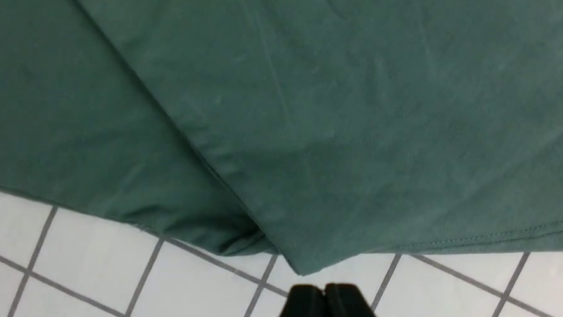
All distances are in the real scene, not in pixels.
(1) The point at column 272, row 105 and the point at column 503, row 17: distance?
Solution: 0.100 meters
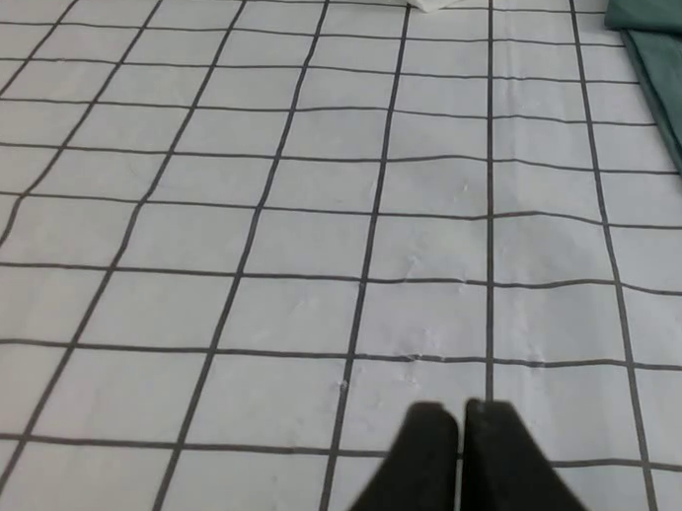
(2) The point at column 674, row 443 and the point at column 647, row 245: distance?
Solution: 0.097 meters
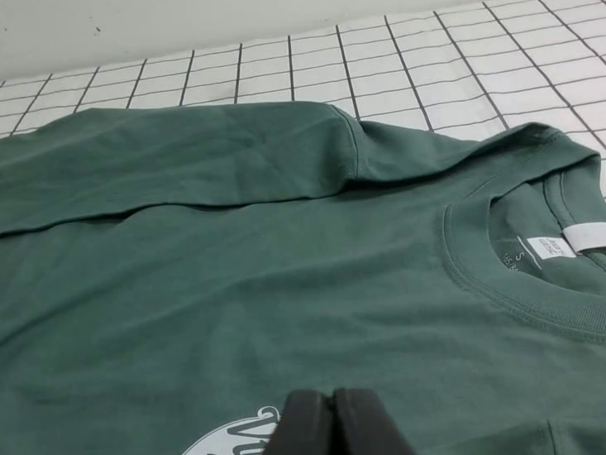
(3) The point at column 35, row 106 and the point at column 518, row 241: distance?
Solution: 0.472 meters
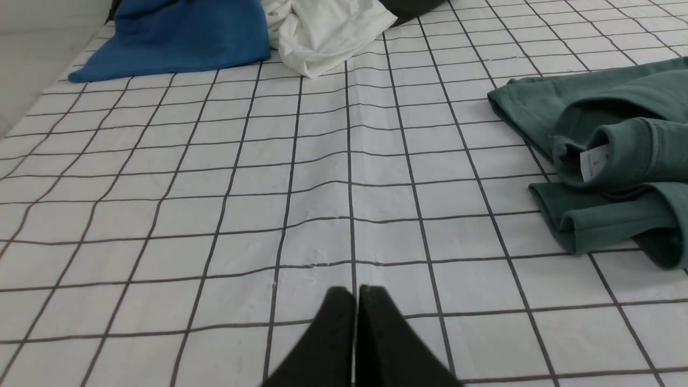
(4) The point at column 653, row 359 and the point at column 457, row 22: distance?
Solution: 0.472 meters
